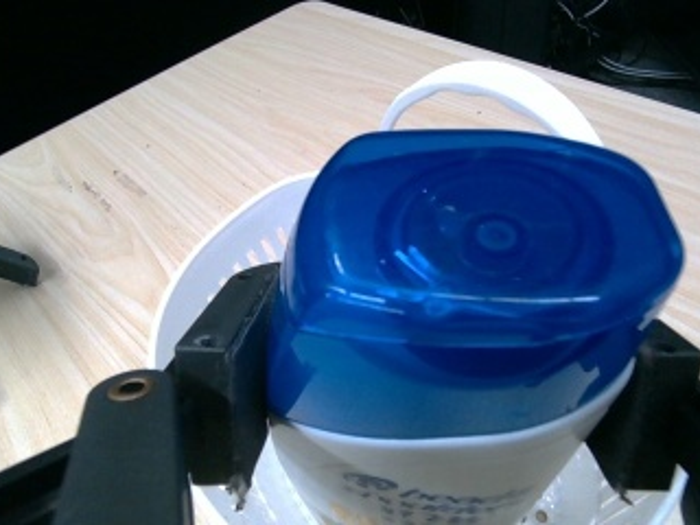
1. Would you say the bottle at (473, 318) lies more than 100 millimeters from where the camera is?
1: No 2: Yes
1
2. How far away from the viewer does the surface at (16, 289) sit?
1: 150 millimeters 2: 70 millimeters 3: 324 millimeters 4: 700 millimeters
3
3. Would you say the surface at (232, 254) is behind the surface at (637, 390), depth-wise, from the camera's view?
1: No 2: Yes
2
